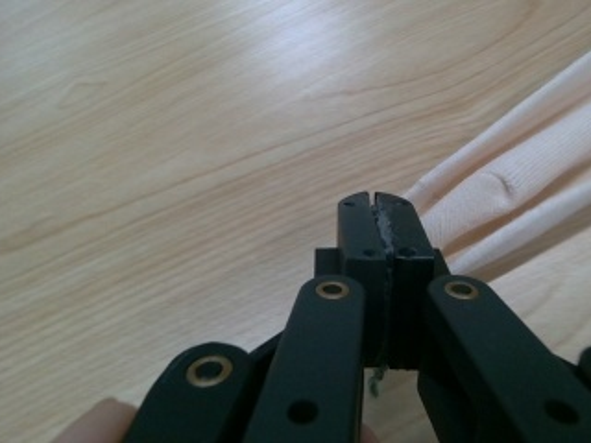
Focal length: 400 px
the surface at (359, 141) observed depth: 13.3 cm
distance the surface at (442, 309) to the surface at (577, 405): 2.4 cm
estimated 3D distance, the surface at (168, 104) to the surface at (566, 203): 14.2 cm
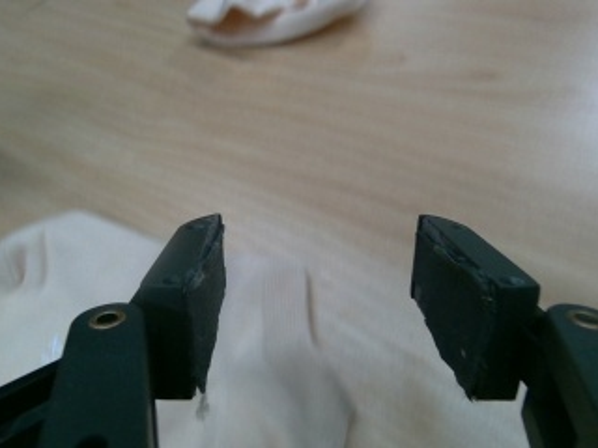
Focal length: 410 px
the surface at (591, 381) observed depth: 5.4 cm
distance the surface at (591, 381) to the surface at (6, 55): 41.5 cm
estimated 3D distance, the surface at (483, 137) to the surface at (25, 230): 23.1 cm
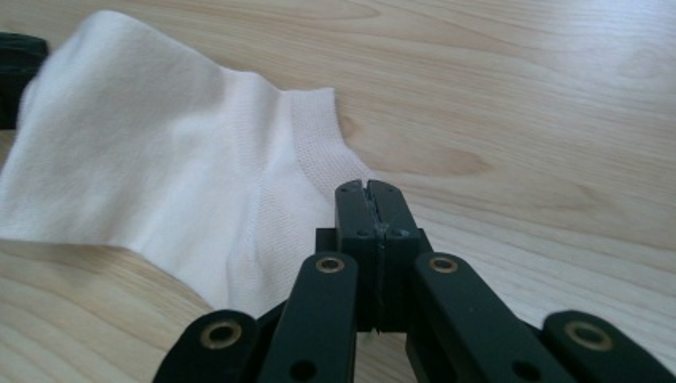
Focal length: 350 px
the surface at (378, 235) observed depth: 7.8 cm
distance the surface at (638, 90) to the surface at (133, 281): 19.4 cm
estimated 3D distance, the surface at (668, 101) to the surface at (262, 24): 17.0 cm
